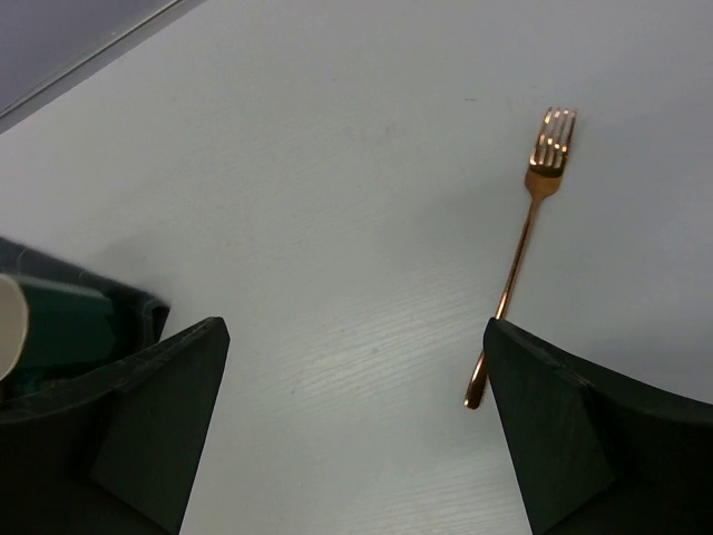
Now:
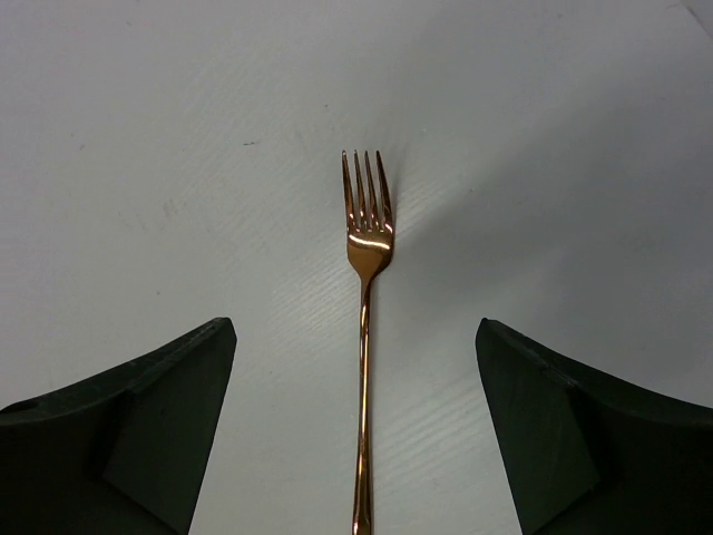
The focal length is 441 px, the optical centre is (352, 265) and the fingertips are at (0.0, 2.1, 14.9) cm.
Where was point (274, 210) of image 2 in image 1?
[475, 143]
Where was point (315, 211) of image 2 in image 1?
[508, 148]
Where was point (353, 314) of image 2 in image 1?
[519, 222]
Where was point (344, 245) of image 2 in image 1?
[524, 173]
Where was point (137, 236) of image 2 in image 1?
[355, 145]
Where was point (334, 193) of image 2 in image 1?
[526, 138]
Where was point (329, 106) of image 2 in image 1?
[537, 86]
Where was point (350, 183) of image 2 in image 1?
[545, 130]
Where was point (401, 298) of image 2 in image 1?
[561, 216]
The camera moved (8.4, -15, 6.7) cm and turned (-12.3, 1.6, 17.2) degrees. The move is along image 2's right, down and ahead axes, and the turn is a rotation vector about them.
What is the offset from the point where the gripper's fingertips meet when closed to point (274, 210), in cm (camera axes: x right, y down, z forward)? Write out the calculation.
Match in image 1: (475, 143)
Lens distortion: small
Without the rotation = (475, 143) rotated by (12.3, -1.6, -17.2) degrees = (413, 2)
Disparity in y = 2 - 210 = -208 px
Pixels from centre = 2 - 265 = -263 px
Depth = (focal length * move down - pixels from centre * move ahead) / disparity = (441 * (-15) - (-263) * 6.7) / (-208) = (-6615 - (-1762.1)) / (-208) = -4852.9 / (-208) = 23.3 cm
Right of the camera = (x - centre x) * depth / focal length = (274 - 352) * 23.3 / 441 = -4.1 cm
Down from the camera = (y - centre y) * depth / focal length = (210 - 265) * 23.3 / 441 = -2.9 cm
Offset = (right, down, depth) - fingertips = (-4.1, -2.9, 23.3) - (0.0, 2.1, 14.9) = (-4.1, -5.0, 8.4) cm
Between the fingers? no
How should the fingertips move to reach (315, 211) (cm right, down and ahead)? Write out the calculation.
Match in image 1: (508, 148)
Lens distortion: small
Without the rotation = (508, 148) rotated by (12.3, -1.6, -17.2) degrees = (449, -3)
Disparity in y = -3 - 211 = -214 px
Pixels from centre = -3 - 265 = -268 px
Depth = (focal length * move down - pixels from centre * move ahead) / disparity = (441 * (-15) - (-268) * 6.7) / (-214) = (-6615 - (-1795.6)) / (-214) = -4819.4 / (-214) = 22.5 cm
Right of the camera = (x - centre x) * depth / focal length = (315 - 352) * 22.5 / 441 = -1.9 cm
Down from the camera = (y - centre y) * depth / focal length = (211 - 265) * 22.5 / 441 = -2.8 cm
Offset = (right, down, depth) - fingertips = (-1.9, -2.8, 22.5) - (0.0, 2.1, 14.9) = (-1.9, -4.9, 7.6) cm
Between the fingers? no
